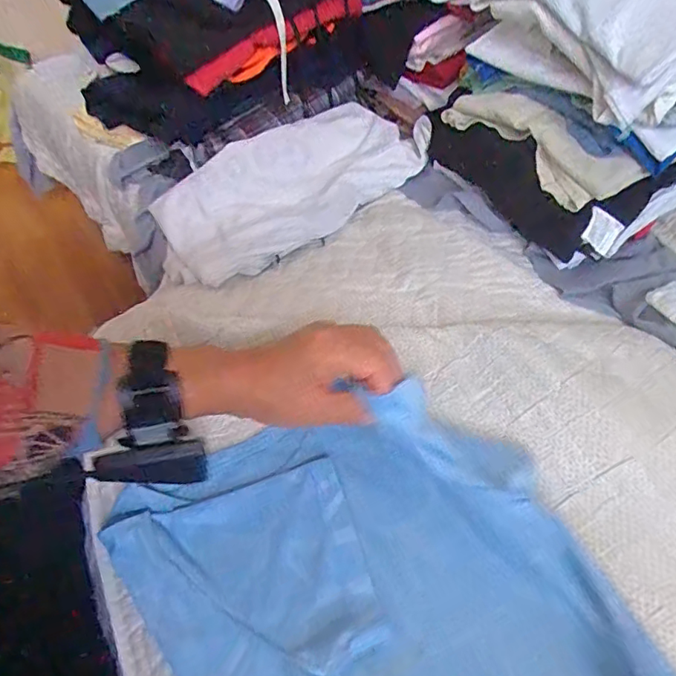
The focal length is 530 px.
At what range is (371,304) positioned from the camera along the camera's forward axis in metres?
0.532

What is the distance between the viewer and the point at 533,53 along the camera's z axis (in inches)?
20.07

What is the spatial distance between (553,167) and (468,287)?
13.9 cm

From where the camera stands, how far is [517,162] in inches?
21.44

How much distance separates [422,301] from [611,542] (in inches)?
10.27

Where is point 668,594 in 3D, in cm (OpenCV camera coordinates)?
(21.3, 16.6, 33.7)

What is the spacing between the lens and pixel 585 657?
1.013 feet

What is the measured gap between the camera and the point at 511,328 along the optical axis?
1.543 feet

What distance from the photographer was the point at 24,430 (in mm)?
296

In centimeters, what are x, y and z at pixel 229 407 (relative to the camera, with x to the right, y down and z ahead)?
(-7.2, 4.6, 35.3)

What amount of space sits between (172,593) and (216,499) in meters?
0.067

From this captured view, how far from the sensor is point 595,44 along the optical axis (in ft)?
1.432

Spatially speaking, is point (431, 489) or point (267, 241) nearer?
point (431, 489)

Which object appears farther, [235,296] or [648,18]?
[235,296]

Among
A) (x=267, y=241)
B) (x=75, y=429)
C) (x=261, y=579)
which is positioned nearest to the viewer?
(x=75, y=429)

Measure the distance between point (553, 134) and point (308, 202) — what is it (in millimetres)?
279

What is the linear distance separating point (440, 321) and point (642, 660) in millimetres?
290

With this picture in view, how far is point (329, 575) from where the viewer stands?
0.353 m

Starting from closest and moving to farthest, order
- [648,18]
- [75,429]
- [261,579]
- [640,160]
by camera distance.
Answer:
1. [75,429]
2. [261,579]
3. [648,18]
4. [640,160]

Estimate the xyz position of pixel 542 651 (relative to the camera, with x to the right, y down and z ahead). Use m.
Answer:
(0.122, 0.187, 0.314)

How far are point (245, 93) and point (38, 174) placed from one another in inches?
37.62

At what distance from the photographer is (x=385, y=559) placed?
1.152 ft

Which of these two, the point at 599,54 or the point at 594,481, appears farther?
the point at 599,54
